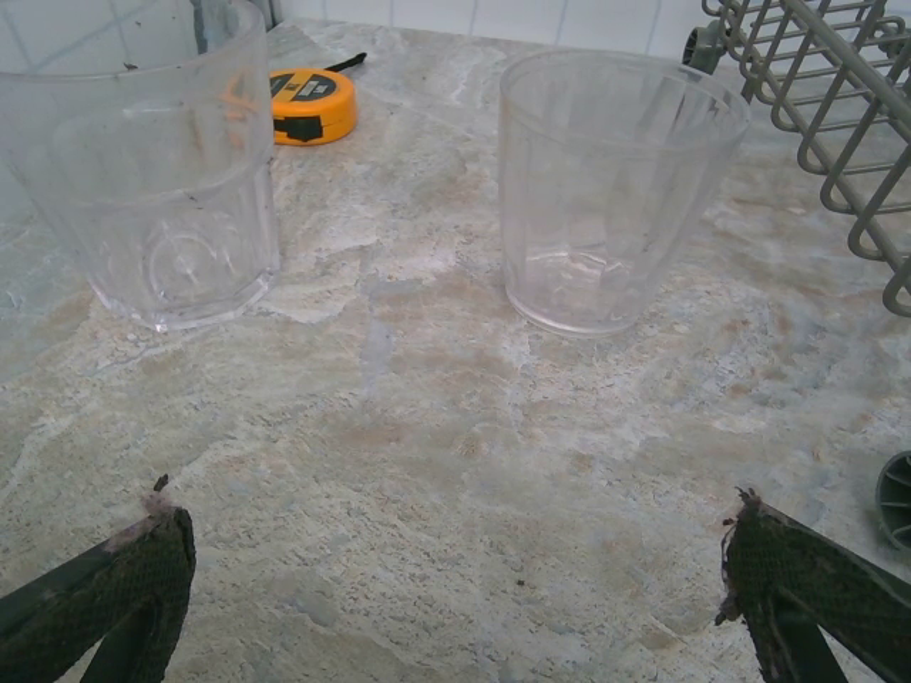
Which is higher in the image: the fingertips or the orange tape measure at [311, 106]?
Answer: the orange tape measure at [311, 106]
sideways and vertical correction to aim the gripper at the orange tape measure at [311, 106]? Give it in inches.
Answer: 3.0 in to the left; 2.0 in up
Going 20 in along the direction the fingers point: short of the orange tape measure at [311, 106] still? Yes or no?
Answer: no
